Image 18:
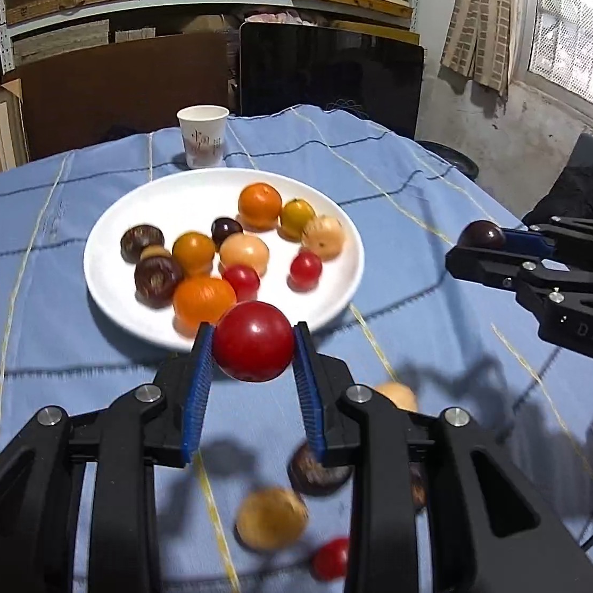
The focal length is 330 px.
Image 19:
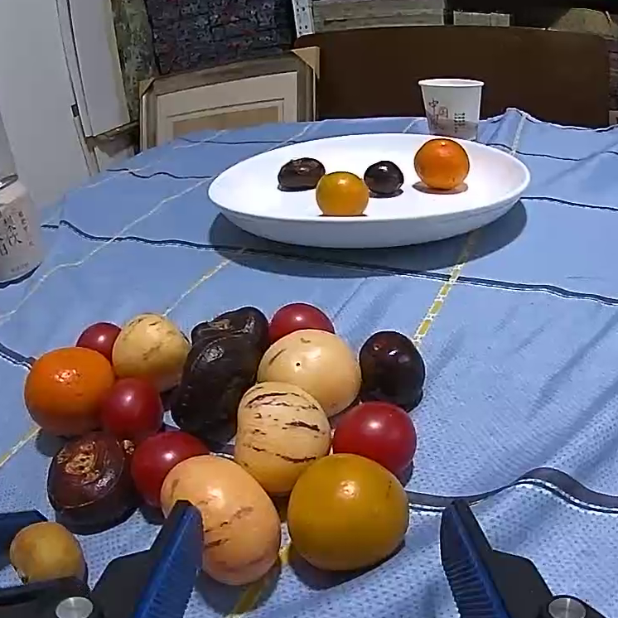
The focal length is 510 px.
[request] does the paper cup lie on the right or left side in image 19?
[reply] right
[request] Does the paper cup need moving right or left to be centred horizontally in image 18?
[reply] right
